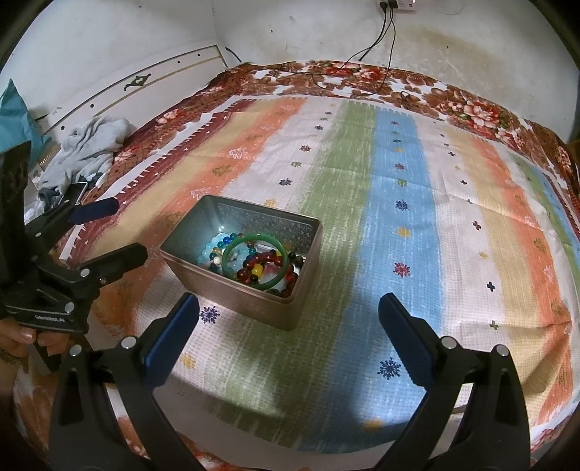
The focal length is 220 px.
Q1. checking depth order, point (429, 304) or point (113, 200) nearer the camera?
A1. point (113, 200)

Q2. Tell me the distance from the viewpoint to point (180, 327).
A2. 8.5 cm

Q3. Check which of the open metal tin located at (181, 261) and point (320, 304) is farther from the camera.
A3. point (320, 304)

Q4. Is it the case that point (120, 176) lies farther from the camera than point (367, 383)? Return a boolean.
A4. true

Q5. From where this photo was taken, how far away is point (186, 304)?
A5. 9.4 cm

